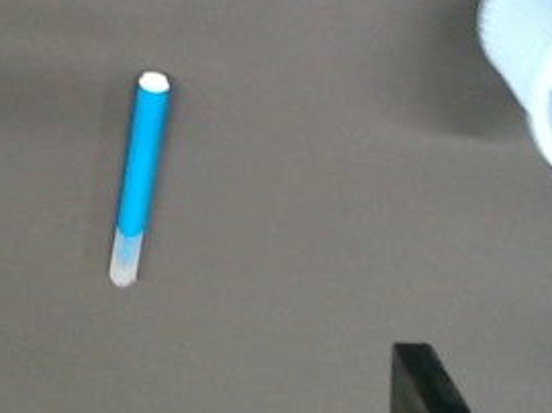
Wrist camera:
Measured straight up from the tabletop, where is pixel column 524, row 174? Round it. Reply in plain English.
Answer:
Pixel column 524, row 174 is 0.00 metres above the tabletop.
